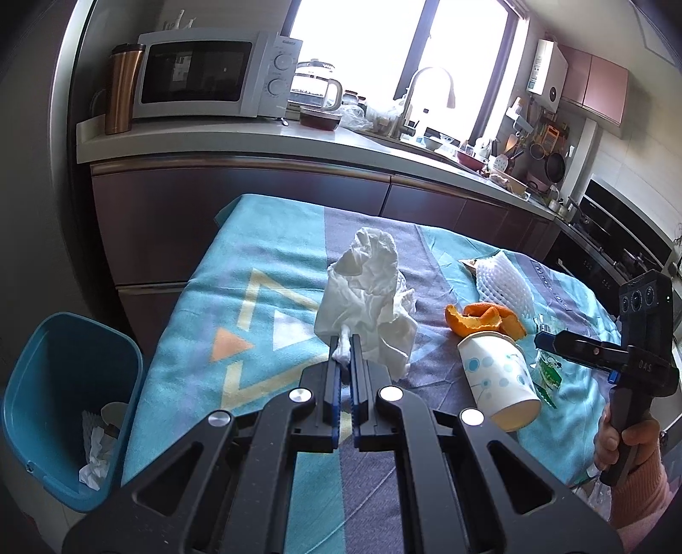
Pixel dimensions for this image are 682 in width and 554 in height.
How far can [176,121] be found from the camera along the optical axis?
0.444 meters

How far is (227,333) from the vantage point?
185mm

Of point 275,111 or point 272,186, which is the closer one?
point 272,186

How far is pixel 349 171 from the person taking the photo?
575 mm

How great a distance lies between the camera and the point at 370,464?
0.135 meters

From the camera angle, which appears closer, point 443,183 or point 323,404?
point 323,404

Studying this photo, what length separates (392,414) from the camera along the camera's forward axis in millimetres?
73

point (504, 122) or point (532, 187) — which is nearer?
point (504, 122)

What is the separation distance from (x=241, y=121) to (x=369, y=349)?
2.142ft

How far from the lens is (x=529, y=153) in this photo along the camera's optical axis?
1.525m

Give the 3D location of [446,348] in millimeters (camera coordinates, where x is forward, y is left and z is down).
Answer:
(236, -101, 71)

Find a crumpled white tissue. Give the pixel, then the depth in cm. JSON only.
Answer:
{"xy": [367, 294], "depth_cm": 13.7}

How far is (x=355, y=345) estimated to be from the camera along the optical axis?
11.2 cm

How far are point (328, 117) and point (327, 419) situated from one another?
792mm

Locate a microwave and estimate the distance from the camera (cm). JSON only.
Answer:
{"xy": [205, 75], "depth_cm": 42.8}

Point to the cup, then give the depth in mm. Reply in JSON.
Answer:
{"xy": [499, 379], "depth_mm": 165}

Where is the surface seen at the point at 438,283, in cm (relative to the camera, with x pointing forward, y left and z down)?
(32.8, -12.5, 0.9)

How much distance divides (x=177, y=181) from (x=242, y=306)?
38.5 cm

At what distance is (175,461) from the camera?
0.046 m

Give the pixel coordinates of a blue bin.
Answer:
(64, 405)

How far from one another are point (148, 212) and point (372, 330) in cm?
54.0
